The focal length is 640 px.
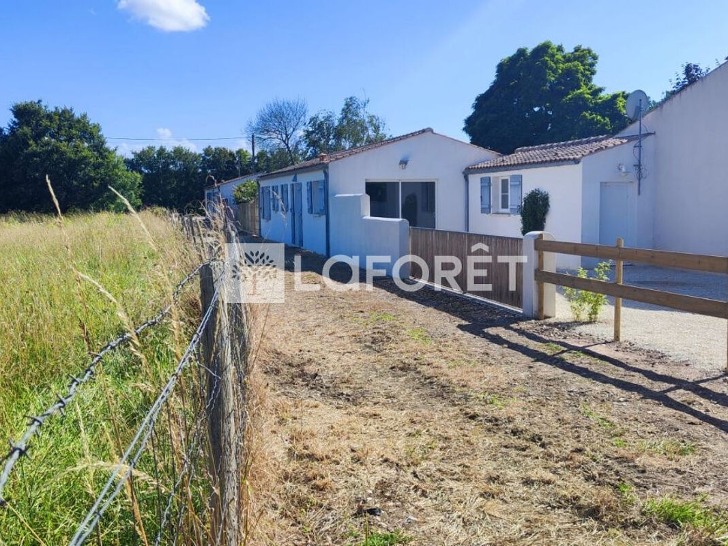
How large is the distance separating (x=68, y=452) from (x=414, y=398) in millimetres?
3164

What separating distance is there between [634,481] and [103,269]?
659 cm

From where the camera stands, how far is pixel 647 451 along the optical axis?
453 cm

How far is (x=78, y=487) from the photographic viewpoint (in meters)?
3.19

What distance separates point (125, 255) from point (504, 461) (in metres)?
7.14

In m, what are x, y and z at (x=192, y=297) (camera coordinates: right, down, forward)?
(-1.76, 0.25, 6.62)

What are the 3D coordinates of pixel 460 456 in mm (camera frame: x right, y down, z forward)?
(690, 1317, 4582)

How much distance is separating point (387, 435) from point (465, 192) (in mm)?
17214

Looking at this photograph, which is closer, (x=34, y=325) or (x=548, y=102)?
(x=34, y=325)

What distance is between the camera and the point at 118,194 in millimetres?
2975

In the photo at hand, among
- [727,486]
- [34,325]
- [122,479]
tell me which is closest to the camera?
[122,479]

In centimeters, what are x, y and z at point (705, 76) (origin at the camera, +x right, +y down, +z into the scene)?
(815, -468, 1517)

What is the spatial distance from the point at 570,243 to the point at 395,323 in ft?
8.72

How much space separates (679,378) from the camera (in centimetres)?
627

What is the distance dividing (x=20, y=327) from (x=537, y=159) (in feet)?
49.9

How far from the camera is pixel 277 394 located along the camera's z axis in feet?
19.6

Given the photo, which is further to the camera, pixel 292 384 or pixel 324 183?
pixel 324 183

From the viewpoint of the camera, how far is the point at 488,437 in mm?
4913

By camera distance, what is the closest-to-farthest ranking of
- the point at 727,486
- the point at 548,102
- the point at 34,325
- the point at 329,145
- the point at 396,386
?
1. the point at 727,486
2. the point at 34,325
3. the point at 396,386
4. the point at 548,102
5. the point at 329,145

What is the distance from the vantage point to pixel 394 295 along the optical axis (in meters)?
11.8

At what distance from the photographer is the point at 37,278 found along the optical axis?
635 cm

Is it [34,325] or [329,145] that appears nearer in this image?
[34,325]

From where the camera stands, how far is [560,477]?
13.8ft
